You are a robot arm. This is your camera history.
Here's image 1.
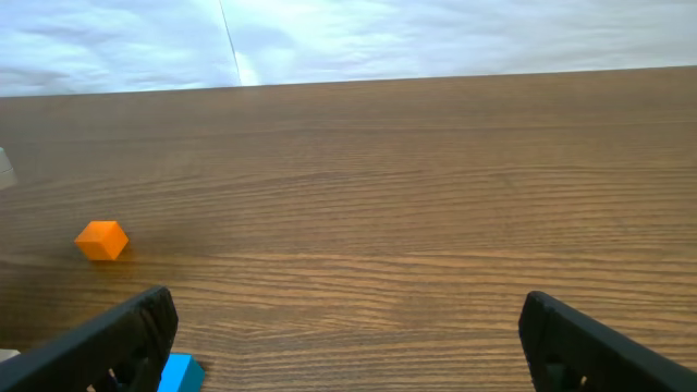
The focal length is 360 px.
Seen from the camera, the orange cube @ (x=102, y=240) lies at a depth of three hundred twenty-two millimetres.
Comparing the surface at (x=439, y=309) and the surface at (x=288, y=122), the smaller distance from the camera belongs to the surface at (x=439, y=309).
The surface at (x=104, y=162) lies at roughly four hundred sixty-nine millimetres from the camera.
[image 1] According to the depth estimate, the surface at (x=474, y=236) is three hundred twenty-three millimetres from the camera.
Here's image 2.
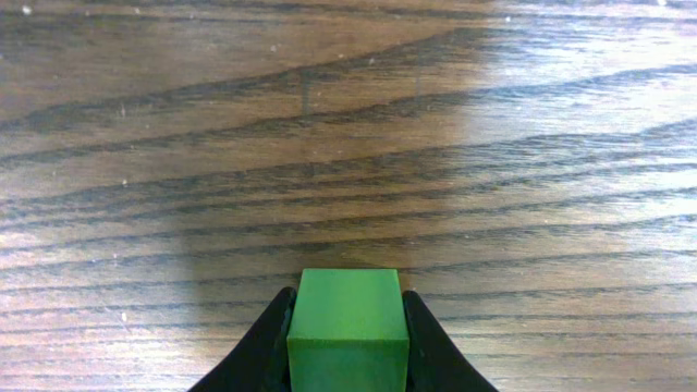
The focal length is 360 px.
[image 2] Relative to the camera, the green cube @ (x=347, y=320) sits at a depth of eighty millimetres.
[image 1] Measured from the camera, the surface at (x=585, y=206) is three hundred forty-two millimetres away.
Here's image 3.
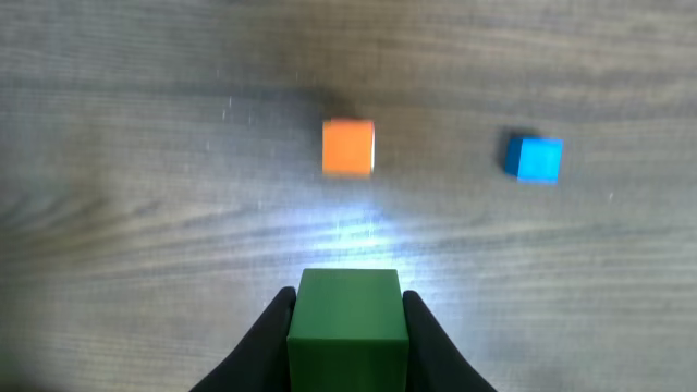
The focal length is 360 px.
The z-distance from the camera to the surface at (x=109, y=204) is two hundred eighty-six millimetres.
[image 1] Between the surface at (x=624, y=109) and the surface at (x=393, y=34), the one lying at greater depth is the surface at (x=393, y=34).
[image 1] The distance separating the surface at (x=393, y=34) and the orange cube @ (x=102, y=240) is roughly four hundred eighty-one millimetres.
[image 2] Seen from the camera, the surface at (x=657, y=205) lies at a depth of eighty-seven millimetres.
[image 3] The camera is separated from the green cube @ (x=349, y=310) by eighty-five millimetres.
